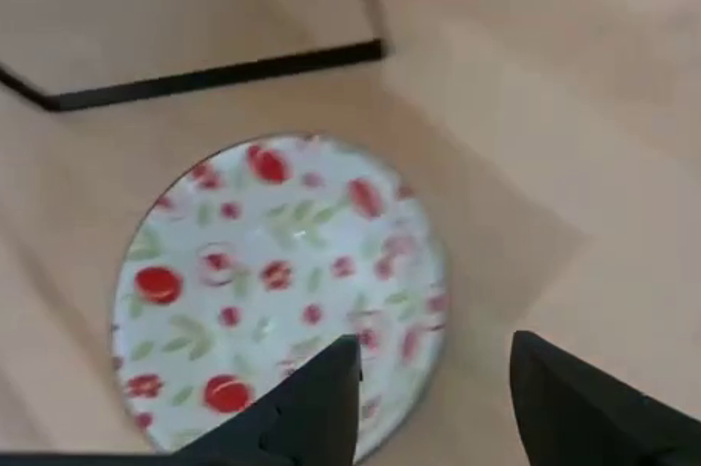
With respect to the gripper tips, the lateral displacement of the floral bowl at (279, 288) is 54 millimetres left.
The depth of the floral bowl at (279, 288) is 211 millimetres.
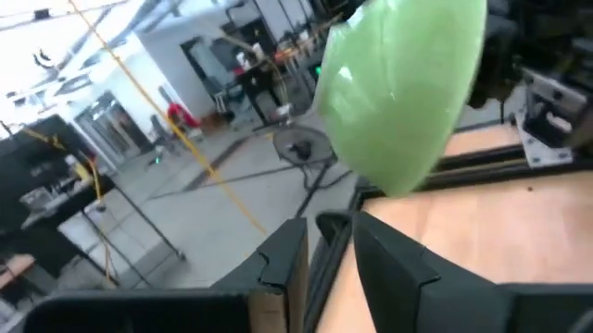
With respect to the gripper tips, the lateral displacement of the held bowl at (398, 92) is 33 millimetres right.
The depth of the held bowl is 131 millimetres.
